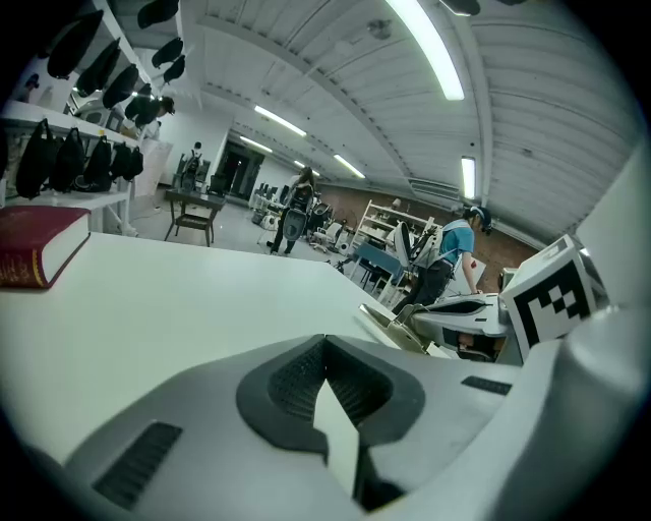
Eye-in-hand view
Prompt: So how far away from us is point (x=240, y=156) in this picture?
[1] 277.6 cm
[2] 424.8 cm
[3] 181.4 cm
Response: 2

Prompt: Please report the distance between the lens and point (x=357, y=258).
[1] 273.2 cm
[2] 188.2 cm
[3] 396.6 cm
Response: 1

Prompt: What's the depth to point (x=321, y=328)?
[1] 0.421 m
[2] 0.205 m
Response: 2

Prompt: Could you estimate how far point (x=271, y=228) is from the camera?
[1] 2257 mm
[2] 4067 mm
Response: 2

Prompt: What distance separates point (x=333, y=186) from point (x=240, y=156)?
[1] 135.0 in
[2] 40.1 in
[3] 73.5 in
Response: 1

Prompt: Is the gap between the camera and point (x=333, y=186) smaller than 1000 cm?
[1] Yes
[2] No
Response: 1

